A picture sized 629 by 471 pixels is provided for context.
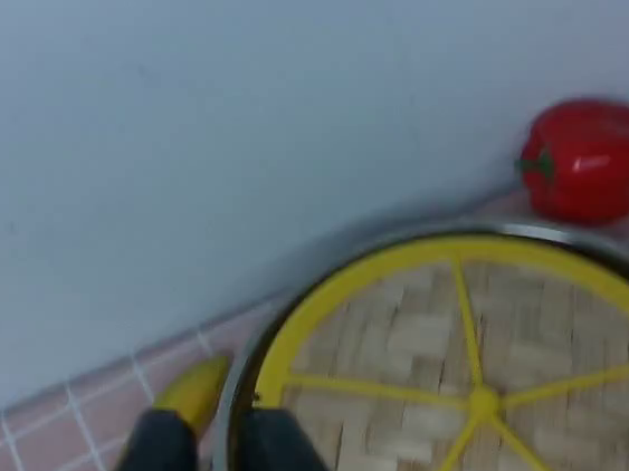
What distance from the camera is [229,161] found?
21.17 inches

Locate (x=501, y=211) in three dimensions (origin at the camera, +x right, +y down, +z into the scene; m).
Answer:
(0.119, -0.016, 0.673)

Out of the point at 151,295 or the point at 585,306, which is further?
the point at 151,295

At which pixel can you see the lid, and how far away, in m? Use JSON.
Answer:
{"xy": [484, 401], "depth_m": 0.486}

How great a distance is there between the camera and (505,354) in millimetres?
503

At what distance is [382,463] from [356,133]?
0.184 m

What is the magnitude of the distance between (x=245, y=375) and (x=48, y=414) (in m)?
0.165

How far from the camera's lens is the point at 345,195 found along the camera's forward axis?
0.612 meters

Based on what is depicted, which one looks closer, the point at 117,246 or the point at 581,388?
the point at 581,388

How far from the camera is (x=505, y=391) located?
19.35 inches

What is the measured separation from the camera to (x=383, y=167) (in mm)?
606

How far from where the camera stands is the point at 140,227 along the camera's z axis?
54.8cm

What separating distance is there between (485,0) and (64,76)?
22.1cm

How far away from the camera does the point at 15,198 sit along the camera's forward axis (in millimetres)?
485

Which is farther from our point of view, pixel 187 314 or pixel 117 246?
pixel 187 314

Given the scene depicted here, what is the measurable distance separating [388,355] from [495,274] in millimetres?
75

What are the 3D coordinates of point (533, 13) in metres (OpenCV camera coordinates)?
(0.114, -0.117, 0.553)

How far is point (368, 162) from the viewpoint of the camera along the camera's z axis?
1.952 ft
